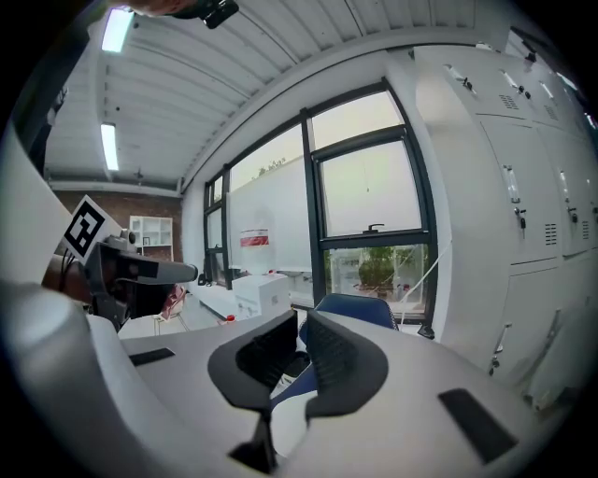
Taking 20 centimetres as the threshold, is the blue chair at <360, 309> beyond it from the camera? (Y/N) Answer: Y
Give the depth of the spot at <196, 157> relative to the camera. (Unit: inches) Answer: 93.8
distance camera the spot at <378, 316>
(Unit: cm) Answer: 49.0
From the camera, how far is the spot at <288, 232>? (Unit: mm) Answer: 1587
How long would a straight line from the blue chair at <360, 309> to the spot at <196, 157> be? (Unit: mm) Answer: 3736
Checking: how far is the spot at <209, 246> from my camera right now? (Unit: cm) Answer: 283.4
